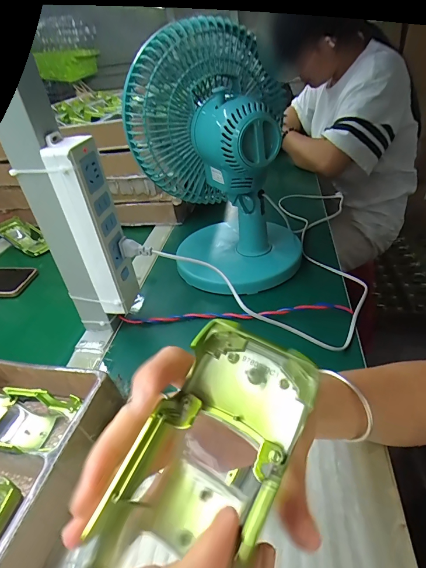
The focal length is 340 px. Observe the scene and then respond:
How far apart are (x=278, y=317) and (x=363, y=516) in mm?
216

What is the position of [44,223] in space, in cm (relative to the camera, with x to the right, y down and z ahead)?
(-17.7, -6.4, 35.2)

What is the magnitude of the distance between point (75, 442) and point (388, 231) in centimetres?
105.9

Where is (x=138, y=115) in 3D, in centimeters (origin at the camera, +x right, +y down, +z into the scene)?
(-9.4, -21.3, 42.3)

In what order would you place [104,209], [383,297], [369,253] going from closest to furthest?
[104,209] → [369,253] → [383,297]

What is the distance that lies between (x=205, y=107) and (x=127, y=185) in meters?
0.304

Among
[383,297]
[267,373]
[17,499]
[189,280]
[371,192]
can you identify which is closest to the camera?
[267,373]

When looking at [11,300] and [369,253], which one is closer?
[11,300]

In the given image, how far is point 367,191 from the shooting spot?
974 mm

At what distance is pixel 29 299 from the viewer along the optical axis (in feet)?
1.849

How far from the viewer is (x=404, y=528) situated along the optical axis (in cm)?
23.9

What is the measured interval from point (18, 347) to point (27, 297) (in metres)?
0.086

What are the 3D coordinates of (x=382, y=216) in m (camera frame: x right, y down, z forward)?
(0.523, -0.208, 1.033)

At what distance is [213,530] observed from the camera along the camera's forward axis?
0.109 m

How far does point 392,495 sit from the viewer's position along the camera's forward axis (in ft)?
0.844

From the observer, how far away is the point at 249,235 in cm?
50.6

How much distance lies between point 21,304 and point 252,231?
0.397 metres

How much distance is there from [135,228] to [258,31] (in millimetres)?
711

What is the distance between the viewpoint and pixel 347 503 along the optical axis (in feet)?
0.831

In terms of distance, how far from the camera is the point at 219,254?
1.772ft

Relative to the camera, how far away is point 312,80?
1050 mm

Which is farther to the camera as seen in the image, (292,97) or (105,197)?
(292,97)

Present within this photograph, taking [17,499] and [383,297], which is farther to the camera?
[383,297]
